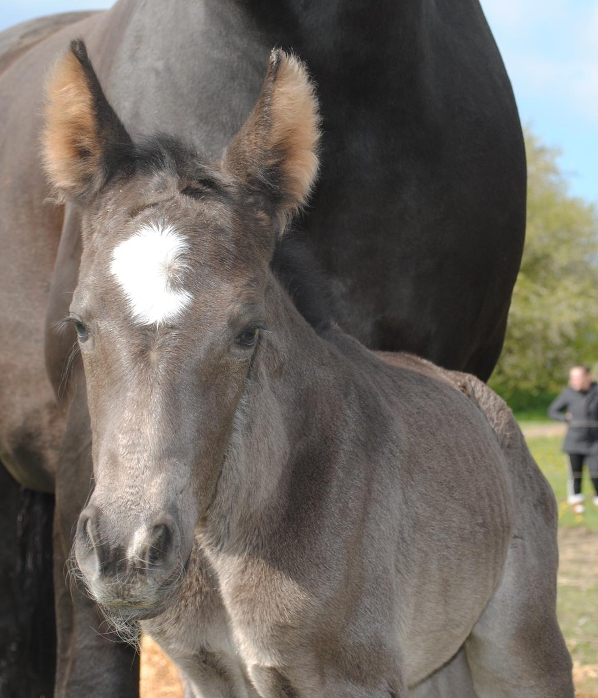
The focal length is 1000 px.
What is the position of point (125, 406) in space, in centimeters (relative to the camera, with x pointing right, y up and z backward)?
(-38, -13, -221)

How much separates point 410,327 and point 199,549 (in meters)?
1.44

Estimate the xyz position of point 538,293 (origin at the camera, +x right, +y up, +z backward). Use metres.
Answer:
(9.45, 2.18, -39.59)

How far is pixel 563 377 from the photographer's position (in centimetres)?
3922

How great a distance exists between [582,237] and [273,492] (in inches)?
1636

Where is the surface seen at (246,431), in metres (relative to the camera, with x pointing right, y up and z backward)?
(-0.14, -0.21, -2.60)

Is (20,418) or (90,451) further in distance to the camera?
(20,418)

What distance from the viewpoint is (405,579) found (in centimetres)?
290

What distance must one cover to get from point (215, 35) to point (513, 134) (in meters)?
1.32

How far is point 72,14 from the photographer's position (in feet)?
18.4

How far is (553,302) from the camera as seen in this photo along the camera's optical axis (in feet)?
127

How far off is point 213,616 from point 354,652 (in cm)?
39

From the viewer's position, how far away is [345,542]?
2.68 m

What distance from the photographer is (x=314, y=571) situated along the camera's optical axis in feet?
8.59

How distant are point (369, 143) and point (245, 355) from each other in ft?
4.84

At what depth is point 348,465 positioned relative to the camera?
282 cm

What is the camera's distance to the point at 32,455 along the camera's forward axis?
13.8 feet

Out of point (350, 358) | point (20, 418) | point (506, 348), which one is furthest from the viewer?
point (506, 348)

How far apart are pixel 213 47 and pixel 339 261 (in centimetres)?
87

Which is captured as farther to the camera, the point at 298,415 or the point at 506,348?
the point at 506,348

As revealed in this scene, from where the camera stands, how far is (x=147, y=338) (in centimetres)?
224

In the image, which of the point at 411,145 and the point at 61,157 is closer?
the point at 61,157

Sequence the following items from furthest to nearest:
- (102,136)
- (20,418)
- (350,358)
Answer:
(20,418) > (350,358) > (102,136)
